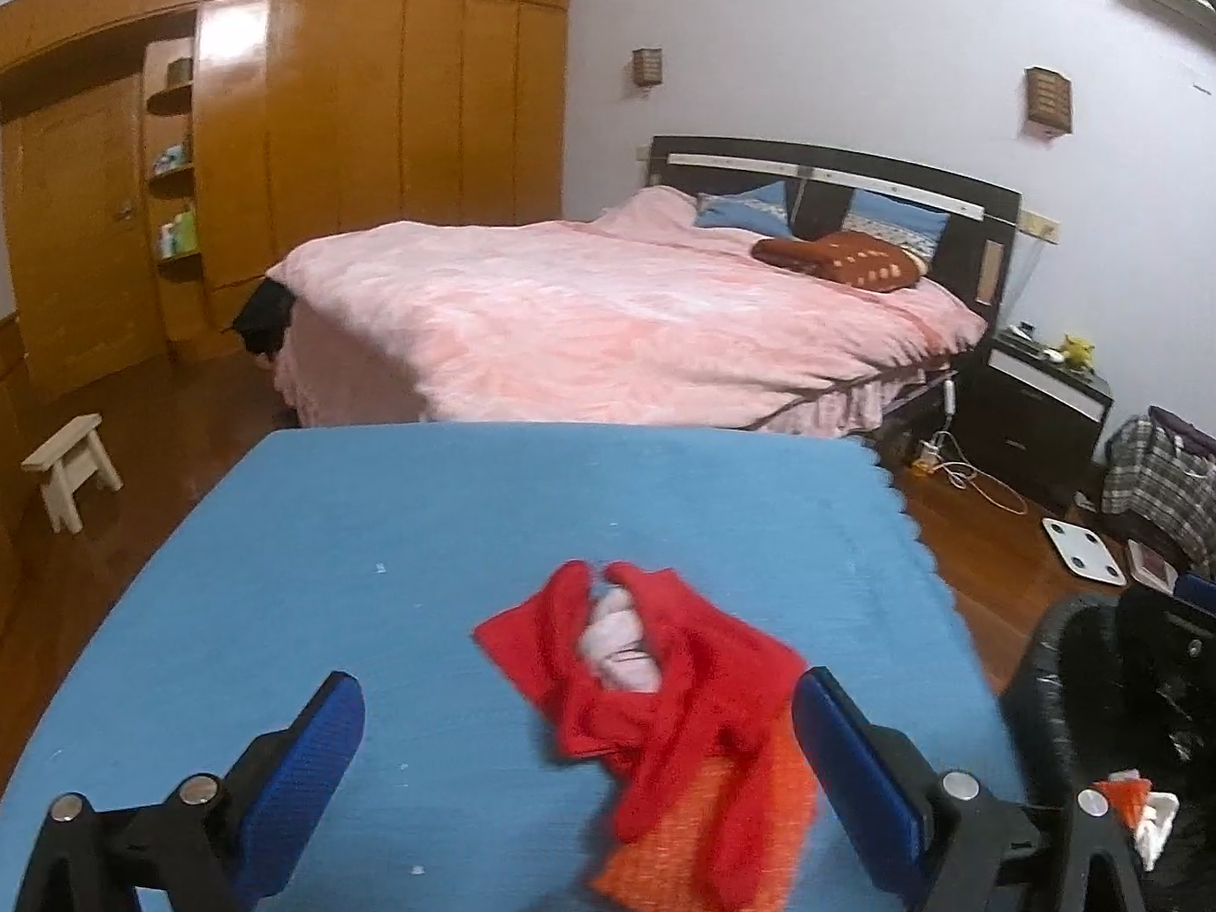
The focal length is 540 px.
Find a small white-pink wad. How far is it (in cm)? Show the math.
Position in the image: (618, 651)
Opposite edges: (584, 658), (643, 636)
Apparent size = √((643 − 584)² + (658 − 636)²) = 63 px
Actual size ≈ 3.0 cm
Distance from the camera = focal length × actual size / apparent size = 540 × 3.0 / 63 = 25.7 cm
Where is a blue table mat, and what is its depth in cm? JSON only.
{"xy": [419, 554], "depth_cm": 33.8}
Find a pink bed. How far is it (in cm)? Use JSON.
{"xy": [623, 315], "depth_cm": 72.1}
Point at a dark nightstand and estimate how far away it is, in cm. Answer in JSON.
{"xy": [1038, 412], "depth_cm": 127.1}
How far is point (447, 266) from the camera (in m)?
0.972
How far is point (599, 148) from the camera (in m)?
2.781
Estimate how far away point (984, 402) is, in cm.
143.2
